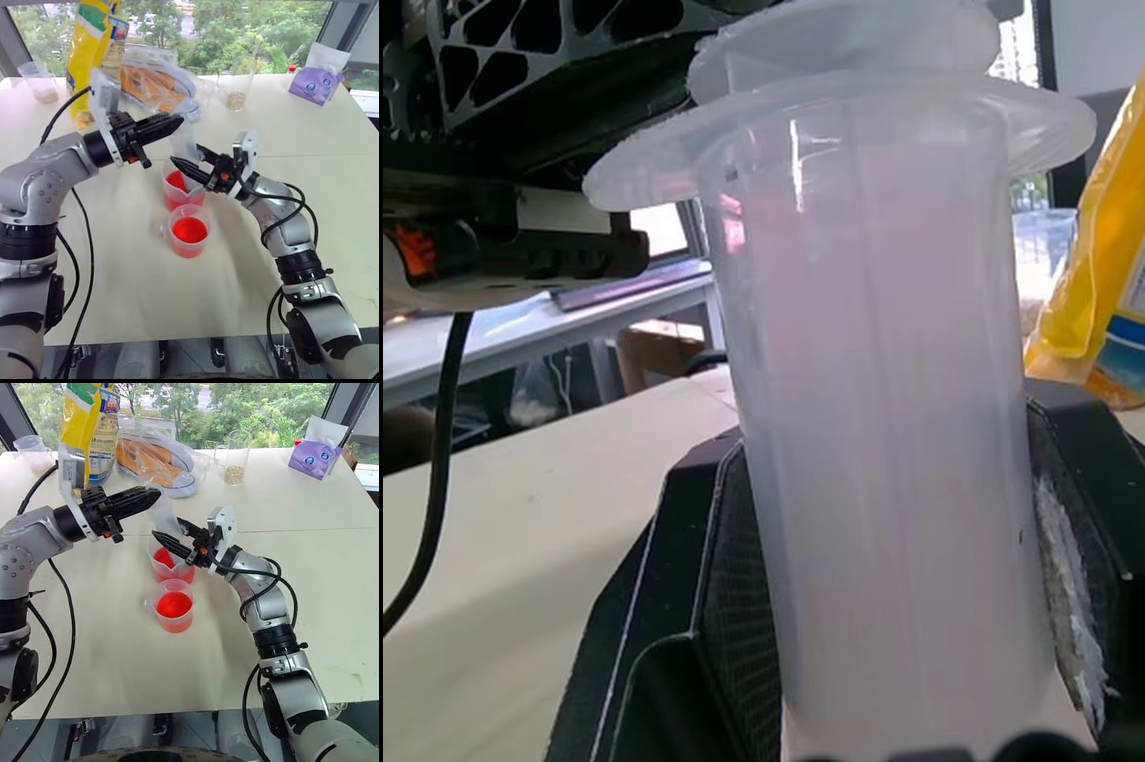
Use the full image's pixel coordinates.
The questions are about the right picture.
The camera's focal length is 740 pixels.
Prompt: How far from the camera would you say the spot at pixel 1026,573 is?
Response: ~0.080 meters

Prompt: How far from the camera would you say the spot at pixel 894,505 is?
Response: ~0.076 meters

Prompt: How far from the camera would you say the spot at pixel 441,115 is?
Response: ~0.114 meters

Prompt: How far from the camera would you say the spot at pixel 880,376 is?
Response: ~0.075 meters

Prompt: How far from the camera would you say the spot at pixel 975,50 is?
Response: ~0.079 meters

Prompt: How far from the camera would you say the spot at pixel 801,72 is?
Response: ~0.078 meters

